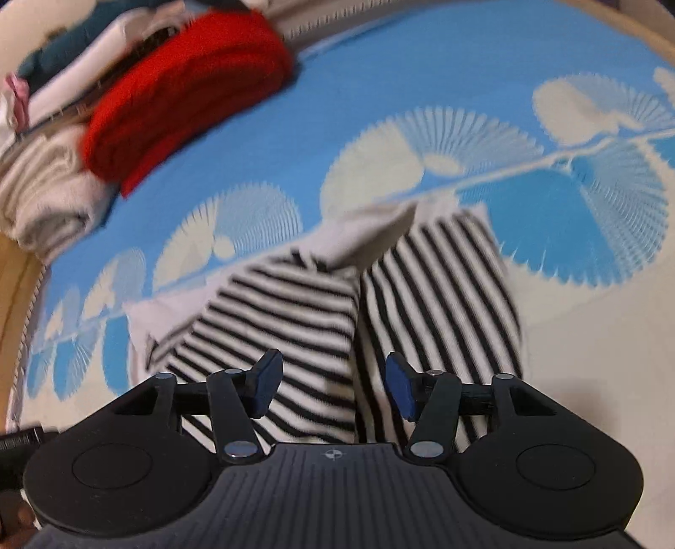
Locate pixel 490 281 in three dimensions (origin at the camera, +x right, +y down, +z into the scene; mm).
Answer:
(122, -3, 228)

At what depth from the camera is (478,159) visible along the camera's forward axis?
307 mm

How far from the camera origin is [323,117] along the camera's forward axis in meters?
0.472

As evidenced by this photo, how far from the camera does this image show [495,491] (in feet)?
0.138

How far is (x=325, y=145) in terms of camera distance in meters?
0.427

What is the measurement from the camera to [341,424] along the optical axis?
0.204m

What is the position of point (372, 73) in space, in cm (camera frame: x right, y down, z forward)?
(6.9, -39.3, 49.2)

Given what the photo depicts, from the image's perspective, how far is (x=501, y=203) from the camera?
0.892 feet

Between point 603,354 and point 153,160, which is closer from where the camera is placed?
point 603,354

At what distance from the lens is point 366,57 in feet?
1.773

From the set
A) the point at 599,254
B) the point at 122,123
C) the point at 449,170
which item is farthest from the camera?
the point at 122,123

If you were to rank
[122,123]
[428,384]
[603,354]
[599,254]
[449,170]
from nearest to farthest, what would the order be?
[428,384], [603,354], [599,254], [449,170], [122,123]

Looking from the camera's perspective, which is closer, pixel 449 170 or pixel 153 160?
pixel 449 170

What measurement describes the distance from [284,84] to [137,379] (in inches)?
26.18

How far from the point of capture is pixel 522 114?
1.021 feet

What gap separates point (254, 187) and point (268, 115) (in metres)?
0.225

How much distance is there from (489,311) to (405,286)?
0.071 m

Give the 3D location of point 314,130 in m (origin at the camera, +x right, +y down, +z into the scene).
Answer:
(-0.035, -0.244, 0.460)

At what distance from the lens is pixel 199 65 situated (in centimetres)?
47.9

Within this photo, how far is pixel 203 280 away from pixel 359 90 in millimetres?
404

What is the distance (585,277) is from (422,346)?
156mm

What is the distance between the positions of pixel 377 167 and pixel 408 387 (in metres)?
0.319

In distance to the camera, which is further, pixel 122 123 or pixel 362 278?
pixel 122 123
